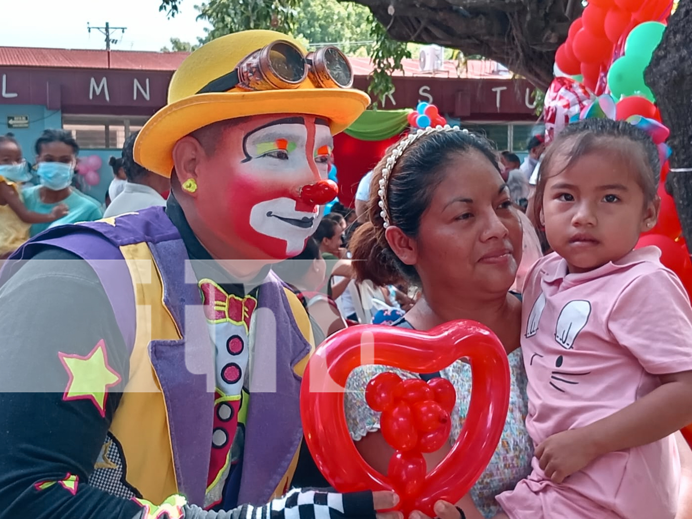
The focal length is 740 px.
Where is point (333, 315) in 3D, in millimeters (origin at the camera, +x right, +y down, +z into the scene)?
(-66, 295, 3934)

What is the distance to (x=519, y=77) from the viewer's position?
8367mm

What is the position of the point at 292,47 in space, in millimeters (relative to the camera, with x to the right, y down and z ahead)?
(-122, -484, 1700)

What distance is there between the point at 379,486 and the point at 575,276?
718 mm

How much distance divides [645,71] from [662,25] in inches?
48.4

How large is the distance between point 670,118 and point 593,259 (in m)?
0.88

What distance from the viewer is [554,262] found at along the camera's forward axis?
74.7 inches

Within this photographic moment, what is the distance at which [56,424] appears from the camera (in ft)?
4.39

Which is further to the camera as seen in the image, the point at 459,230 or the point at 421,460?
the point at 459,230

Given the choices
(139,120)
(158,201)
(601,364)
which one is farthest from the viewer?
(139,120)

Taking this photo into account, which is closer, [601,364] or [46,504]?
[46,504]

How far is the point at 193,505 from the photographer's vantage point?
55.5 inches

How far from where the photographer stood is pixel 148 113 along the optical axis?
14.7 metres

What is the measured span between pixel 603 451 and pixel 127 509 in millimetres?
951

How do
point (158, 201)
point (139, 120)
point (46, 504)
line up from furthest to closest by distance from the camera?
point (139, 120) > point (158, 201) > point (46, 504)

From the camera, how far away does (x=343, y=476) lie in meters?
1.38

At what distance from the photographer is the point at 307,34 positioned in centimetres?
2861

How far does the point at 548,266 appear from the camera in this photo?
6.26ft

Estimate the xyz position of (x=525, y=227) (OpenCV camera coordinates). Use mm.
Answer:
(628, -114, 2606)

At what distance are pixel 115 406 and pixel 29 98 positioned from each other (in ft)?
46.5

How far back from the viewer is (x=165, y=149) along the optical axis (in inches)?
70.2

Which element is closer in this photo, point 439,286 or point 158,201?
point 439,286

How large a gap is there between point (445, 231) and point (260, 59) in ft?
1.90
